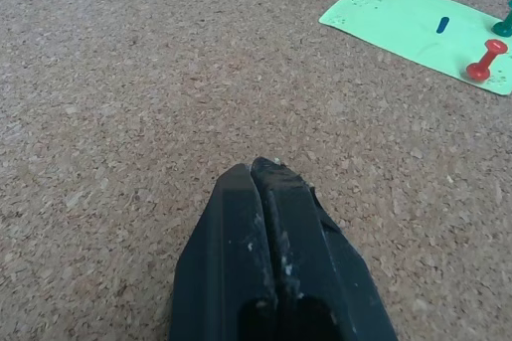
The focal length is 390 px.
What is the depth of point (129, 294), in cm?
8.9
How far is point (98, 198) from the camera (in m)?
0.106
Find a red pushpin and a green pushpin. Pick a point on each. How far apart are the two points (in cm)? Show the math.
Red pushpin: pixel (477, 71), depth ≈ 13.3 cm
Green pushpin: pixel (504, 28), depth ≈ 15.2 cm
Offset across the image ≈ 3.1 cm
Depth offset = 15.2 - 13.3 = 1.9 cm
Straight-line distance = √(offset across the image² + depth offset²) = √(3.1² + 1.9²) = 3.6 cm
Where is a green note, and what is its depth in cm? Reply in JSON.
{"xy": [396, 16], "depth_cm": 16.4}
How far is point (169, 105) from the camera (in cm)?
12.9
